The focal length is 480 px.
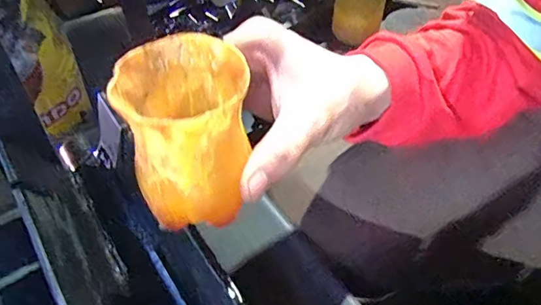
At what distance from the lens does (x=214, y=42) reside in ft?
0.722

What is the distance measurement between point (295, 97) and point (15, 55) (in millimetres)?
504

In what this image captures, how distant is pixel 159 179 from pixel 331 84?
0.108 metres

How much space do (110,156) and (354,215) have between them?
20.5 cm

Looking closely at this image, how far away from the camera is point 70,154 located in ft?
1.488

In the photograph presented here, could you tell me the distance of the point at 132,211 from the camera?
379mm

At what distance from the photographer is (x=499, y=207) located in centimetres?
36.0

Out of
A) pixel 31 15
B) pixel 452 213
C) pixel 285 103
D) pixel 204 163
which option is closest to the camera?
pixel 204 163

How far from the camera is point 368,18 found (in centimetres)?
63.2

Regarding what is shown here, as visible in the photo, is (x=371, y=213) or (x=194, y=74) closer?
(x=194, y=74)

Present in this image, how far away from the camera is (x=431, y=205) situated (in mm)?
359

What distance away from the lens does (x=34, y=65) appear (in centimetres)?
64.9

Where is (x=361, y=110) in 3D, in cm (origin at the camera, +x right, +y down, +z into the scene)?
(5.2, -2.4, 27.4)

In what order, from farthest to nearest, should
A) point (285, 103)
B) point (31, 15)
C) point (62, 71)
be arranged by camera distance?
1. point (62, 71)
2. point (31, 15)
3. point (285, 103)

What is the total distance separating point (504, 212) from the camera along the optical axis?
0.360m

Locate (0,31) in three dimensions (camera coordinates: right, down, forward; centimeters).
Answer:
(-33.1, -14.9, 58.4)

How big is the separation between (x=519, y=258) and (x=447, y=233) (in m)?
0.064

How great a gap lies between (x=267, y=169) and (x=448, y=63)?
17.1cm

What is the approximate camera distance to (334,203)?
0.357 meters

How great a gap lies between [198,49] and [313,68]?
2.70 inches

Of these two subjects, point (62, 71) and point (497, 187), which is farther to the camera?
point (62, 71)

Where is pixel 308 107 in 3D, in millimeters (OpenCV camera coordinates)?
(20, -24, 249)

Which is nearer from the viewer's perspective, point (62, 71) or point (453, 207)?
point (453, 207)
